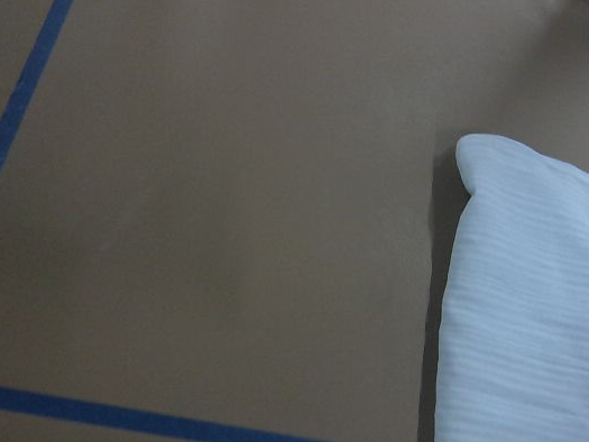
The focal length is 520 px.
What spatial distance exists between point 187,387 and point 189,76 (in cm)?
17.8

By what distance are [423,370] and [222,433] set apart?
0.372ft

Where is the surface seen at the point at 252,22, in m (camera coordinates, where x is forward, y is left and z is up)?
(0.342, 0.027, 0.129)

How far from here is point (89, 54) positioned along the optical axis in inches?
12.11

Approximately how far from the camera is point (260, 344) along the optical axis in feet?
0.892

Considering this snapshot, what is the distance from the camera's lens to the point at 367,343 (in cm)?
28.5

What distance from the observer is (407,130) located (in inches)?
13.42

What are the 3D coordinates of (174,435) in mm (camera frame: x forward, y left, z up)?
(249, 57, -102)

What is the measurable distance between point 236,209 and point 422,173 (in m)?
0.123

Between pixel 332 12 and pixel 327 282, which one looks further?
pixel 332 12

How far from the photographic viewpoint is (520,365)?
0.953 feet

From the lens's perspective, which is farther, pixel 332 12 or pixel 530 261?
pixel 332 12

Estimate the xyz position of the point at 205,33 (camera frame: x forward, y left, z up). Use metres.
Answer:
(0.330, 0.055, 0.118)

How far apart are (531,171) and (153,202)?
9.45 inches

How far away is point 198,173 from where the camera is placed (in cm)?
29.6

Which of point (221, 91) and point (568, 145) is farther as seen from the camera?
point (568, 145)

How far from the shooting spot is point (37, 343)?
0.250 meters

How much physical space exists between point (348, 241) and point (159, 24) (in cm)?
17.6

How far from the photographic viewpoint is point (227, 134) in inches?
12.15

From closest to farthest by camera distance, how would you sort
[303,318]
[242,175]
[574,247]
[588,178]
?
[303,318] → [242,175] → [574,247] → [588,178]

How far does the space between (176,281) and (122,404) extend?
6.4 centimetres

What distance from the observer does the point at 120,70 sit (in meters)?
0.308

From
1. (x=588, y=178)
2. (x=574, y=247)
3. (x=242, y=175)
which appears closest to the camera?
(x=242, y=175)
